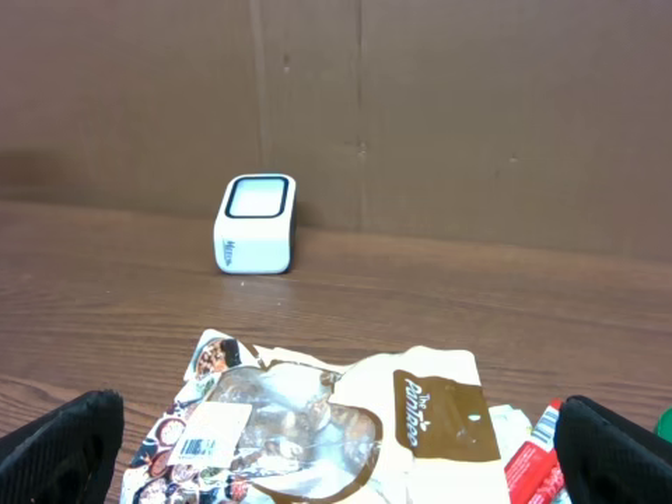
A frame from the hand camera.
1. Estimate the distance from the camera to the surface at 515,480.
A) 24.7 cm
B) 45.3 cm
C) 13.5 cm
A)
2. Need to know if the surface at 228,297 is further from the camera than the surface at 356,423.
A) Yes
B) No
A)
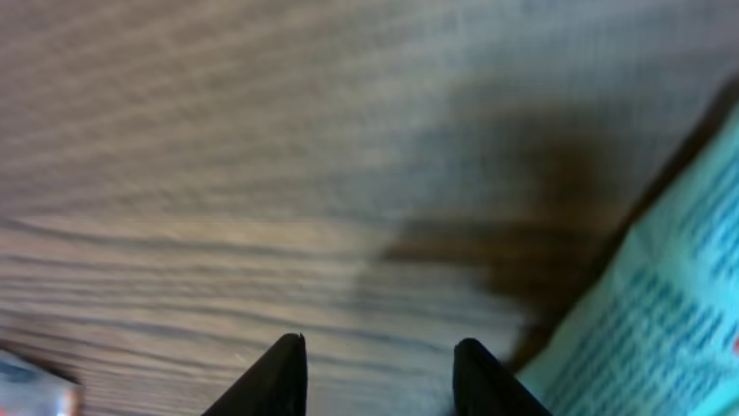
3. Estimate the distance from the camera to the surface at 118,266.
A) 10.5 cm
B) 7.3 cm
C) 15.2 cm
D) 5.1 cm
C)
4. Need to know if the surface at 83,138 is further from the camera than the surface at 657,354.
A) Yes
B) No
A)
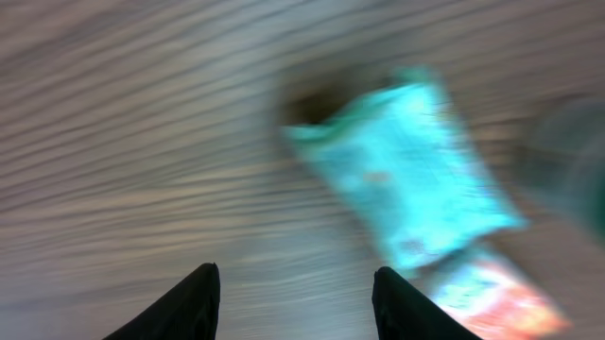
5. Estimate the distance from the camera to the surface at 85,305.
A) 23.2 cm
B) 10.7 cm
A)
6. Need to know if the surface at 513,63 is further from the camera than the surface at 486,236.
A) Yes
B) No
B)
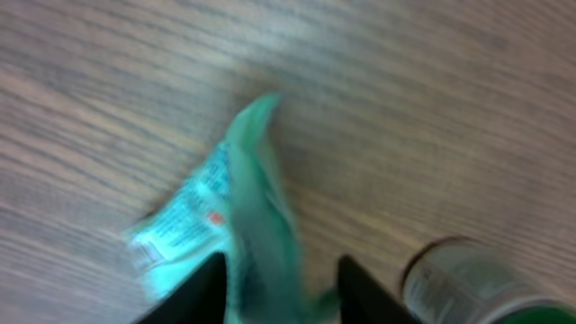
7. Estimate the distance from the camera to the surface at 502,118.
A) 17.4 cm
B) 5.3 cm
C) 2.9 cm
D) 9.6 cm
A)
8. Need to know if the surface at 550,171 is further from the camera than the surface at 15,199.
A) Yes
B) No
A)
